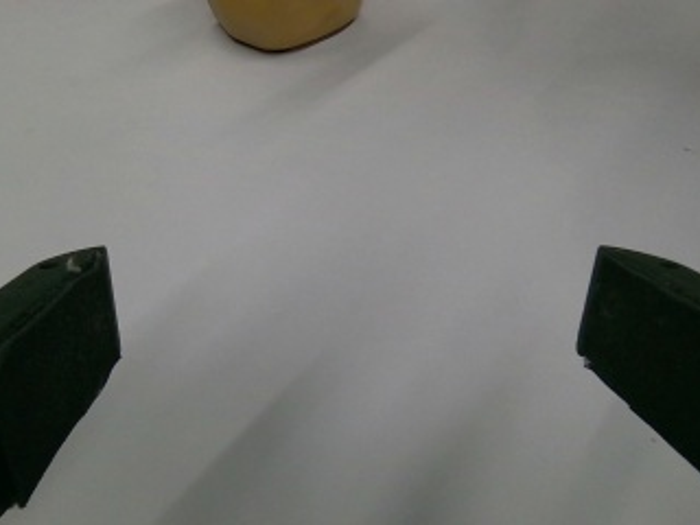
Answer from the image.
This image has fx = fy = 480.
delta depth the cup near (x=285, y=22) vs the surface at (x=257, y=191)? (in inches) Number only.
1.8
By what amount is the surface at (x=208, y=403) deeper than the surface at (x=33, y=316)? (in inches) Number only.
2.5
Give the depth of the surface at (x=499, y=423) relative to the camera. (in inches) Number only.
5.2
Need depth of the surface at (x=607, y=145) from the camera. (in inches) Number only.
8.3
